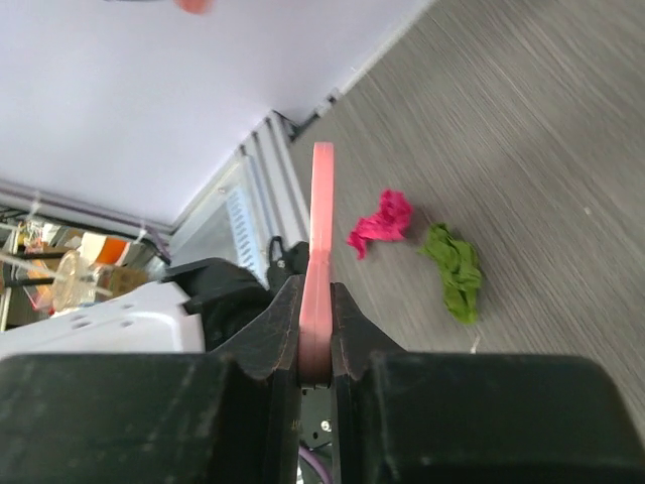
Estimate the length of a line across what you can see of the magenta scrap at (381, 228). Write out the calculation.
Real size ≈ 6.9 cm
Endpoints: (358, 256), (406, 199)
Apparent size = √((406 - 358)² + (256 - 199)²) = 75 px
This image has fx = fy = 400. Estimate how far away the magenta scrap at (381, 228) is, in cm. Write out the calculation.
Depth = focal length × real size / apparent size = 400 × 6.9 / 75 = 36.8 cm
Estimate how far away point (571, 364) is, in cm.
3.4
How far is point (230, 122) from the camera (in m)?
0.546
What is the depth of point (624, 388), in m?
0.228
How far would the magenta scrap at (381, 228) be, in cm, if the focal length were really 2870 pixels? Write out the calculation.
Depth = focal length × real size / apparent size = 2870 × 6.9 / 75 = 264.0 cm
